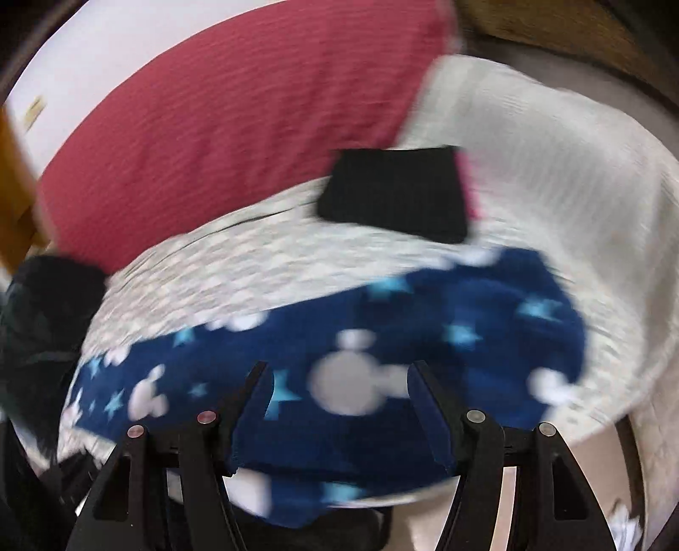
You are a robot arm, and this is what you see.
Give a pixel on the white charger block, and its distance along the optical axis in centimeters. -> no white charger block visible
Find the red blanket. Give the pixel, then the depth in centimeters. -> <212, 106>, 38.4 cm
